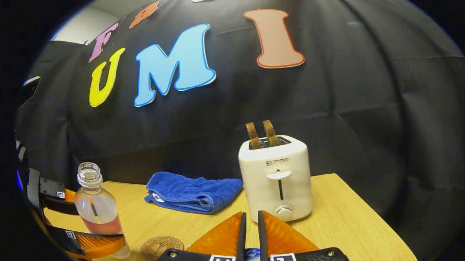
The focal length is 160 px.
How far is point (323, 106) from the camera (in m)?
0.454
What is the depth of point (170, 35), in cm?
43.8
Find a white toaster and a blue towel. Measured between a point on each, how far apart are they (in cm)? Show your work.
White toaster: at (275, 166), depth ≈ 24.4 cm
Blue towel: at (186, 195), depth ≈ 38.7 cm
Gap in the image plane ≈ 23.9 cm
Depth gap = 38.7 - 24.4 = 14.3 cm
Straight-line distance = √(gap in the image plane² + depth gap²) = √(23.9² + 14.3²) = 27.9 cm
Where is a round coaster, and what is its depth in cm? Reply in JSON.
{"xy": [157, 244], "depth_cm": 19.8}
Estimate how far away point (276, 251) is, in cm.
7.6
